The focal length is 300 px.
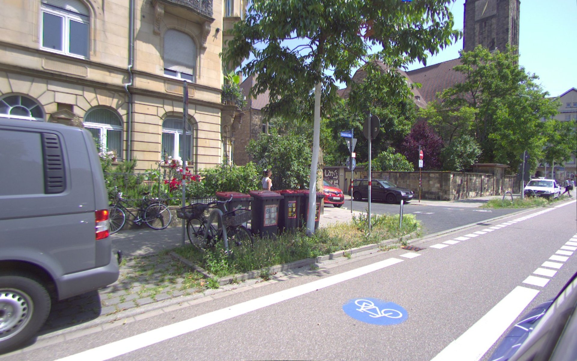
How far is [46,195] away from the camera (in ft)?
8.74

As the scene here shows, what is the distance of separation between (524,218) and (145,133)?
1571 centimetres

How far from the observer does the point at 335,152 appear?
38791 millimetres

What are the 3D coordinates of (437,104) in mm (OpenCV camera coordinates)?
(15194, -6902, 29606)

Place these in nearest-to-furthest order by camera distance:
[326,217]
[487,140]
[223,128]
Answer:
[326,217] < [223,128] < [487,140]

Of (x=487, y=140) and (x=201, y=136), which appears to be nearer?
(x=201, y=136)

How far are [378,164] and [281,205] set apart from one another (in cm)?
1884

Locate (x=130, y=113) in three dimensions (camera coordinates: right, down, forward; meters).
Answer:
(-6.44, -2.53, 12.47)

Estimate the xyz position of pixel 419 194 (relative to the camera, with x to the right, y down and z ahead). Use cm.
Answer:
(947, 119, 2091)

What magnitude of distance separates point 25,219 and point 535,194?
24.0 m

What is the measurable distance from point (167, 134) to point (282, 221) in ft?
30.9

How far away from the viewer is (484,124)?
114ft

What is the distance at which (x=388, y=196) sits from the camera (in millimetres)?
18420

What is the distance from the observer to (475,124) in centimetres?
3120

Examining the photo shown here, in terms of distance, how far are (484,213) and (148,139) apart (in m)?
15.0

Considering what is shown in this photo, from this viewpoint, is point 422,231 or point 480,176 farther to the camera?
point 480,176

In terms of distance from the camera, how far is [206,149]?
14.6 m

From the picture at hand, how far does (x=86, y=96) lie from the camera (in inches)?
454

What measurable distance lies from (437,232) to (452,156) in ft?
66.5

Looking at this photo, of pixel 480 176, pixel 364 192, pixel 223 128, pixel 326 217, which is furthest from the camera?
pixel 480 176

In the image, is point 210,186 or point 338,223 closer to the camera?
point 338,223

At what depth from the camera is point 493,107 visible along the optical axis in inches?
1206

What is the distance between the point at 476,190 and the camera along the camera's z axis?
72.7 feet
